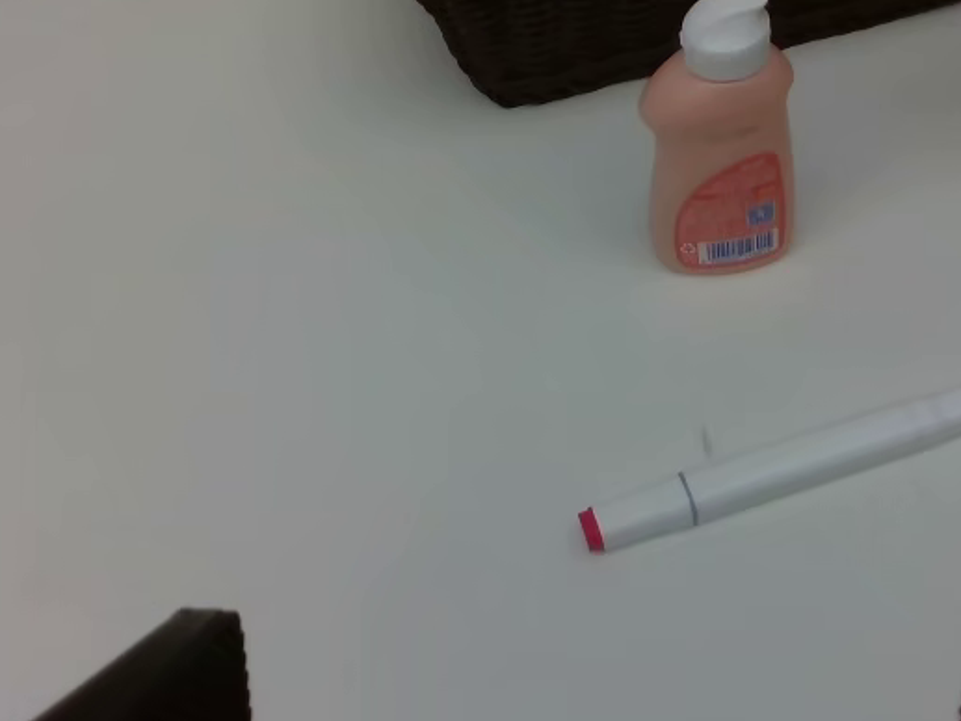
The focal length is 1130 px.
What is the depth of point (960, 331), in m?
0.42
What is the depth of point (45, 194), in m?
0.51
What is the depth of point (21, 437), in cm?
43.4
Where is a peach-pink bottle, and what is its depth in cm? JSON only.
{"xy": [712, 103], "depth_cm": 37.6}
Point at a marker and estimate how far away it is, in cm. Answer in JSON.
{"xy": [697, 497], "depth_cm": 37.9}
